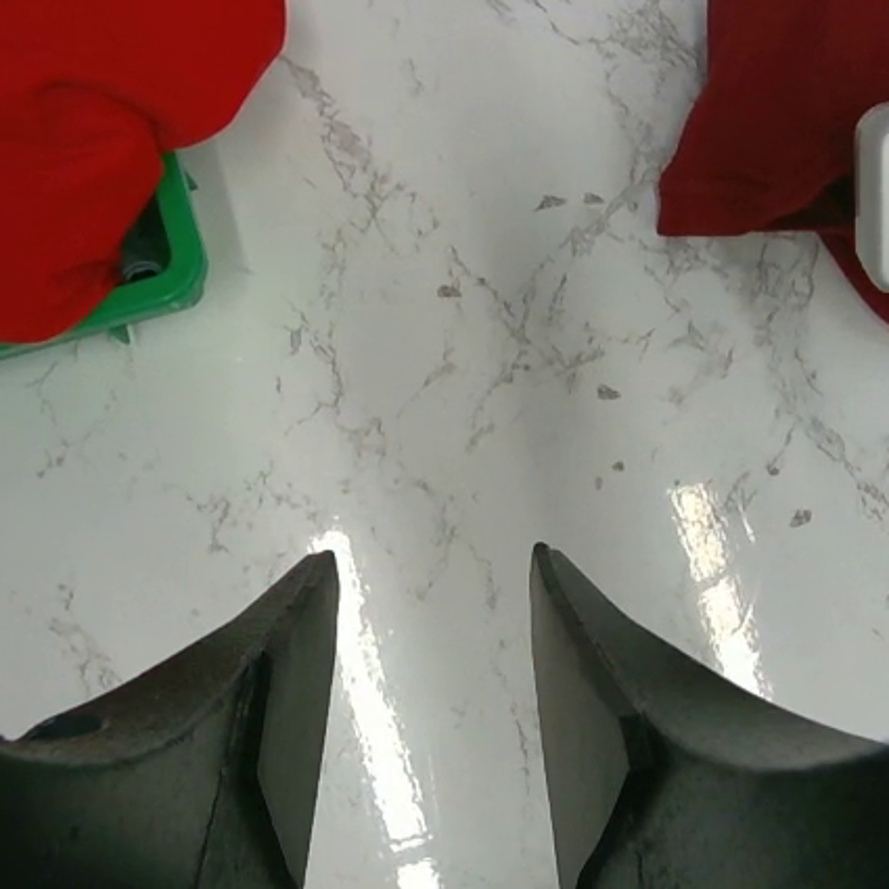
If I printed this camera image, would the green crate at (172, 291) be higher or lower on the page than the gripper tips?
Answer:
In the camera image, the green crate at (172, 291) appears higher than the gripper tips.
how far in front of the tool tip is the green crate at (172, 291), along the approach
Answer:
Still 167 millimeters.
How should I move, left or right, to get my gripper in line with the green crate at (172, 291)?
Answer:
Hmm, left.
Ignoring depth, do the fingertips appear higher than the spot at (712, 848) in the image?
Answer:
Yes.
